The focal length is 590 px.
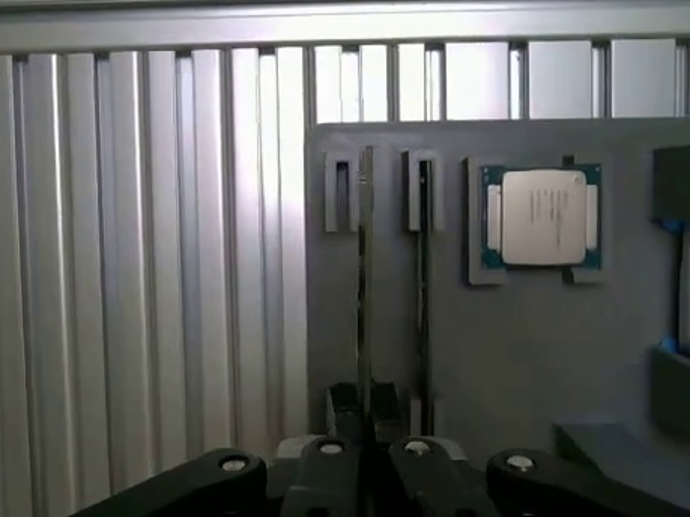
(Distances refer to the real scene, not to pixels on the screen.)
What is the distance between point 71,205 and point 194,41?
0.10 metres

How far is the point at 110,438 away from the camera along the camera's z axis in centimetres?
29.0

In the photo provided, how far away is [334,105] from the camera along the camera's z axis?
0.915 ft

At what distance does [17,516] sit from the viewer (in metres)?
0.29

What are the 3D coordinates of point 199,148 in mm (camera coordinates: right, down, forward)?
(-70, -53, 278)

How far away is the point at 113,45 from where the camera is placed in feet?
0.89

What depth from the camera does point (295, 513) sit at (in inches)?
3.40

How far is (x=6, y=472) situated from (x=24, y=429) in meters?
0.02

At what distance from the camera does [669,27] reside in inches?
11.06

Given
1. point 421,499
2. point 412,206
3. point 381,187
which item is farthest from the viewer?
point 381,187

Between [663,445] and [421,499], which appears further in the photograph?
[663,445]

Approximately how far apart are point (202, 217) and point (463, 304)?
131 millimetres

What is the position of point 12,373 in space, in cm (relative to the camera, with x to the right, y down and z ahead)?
(-16.4, 5.7, 28.5)

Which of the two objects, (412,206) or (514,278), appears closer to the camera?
(412,206)

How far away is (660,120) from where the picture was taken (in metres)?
0.28

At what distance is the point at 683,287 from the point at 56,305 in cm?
29.5

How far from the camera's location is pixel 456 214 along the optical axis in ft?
0.91

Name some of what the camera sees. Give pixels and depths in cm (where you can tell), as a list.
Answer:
- processor [541, 215]: 26.7 cm
- ram [361, 295]
